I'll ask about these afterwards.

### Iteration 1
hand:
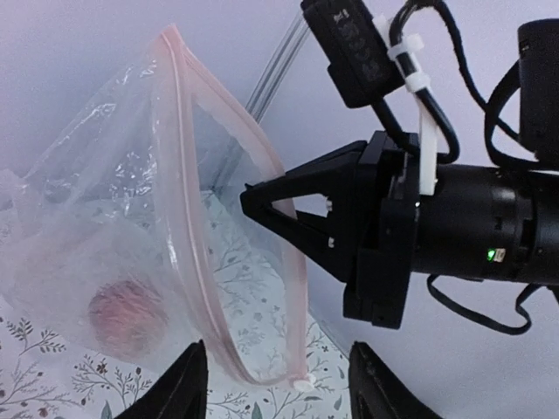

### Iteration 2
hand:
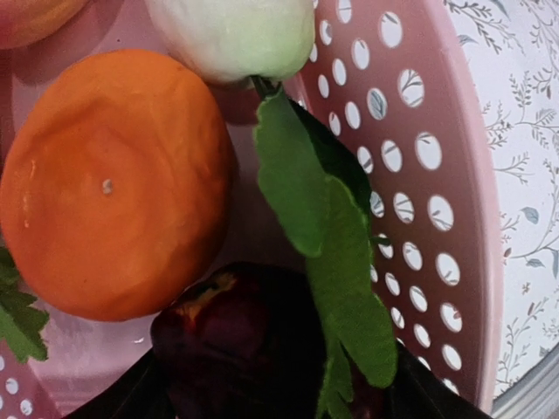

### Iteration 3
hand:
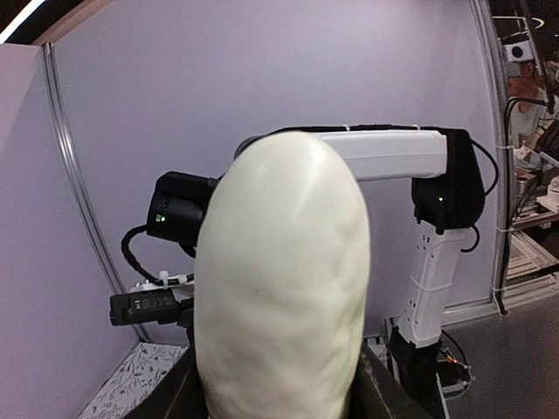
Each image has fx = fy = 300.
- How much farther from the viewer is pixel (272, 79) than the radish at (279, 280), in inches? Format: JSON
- {"value_in": 19.6}
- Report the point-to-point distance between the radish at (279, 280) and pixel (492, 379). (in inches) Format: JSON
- {"value_in": 23.8}
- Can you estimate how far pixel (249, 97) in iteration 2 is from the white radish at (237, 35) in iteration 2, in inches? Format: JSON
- {"value_in": 1.9}
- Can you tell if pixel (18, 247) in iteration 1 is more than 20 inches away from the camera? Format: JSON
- {"value": false}
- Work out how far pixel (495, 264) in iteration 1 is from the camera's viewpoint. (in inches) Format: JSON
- {"value_in": 4.1}
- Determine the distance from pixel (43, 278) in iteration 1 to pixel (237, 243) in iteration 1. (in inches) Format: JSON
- {"value_in": 14.5}
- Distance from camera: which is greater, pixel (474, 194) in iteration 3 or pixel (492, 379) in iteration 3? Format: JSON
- {"value": "pixel (492, 379) in iteration 3"}
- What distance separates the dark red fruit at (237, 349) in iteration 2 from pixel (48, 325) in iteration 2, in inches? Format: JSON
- {"value_in": 4.8}
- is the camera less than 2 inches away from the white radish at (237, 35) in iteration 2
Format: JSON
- {"value": false}
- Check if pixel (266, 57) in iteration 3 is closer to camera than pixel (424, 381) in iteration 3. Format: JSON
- {"value": false}
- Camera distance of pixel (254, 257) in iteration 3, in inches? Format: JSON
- {"value_in": 2.5}
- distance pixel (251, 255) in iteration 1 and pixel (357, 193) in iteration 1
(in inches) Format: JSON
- {"value_in": 18.7}
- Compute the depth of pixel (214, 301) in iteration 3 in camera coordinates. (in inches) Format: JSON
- {"value_in": 2.7}
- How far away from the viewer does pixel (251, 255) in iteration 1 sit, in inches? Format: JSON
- {"value_in": 22.9}
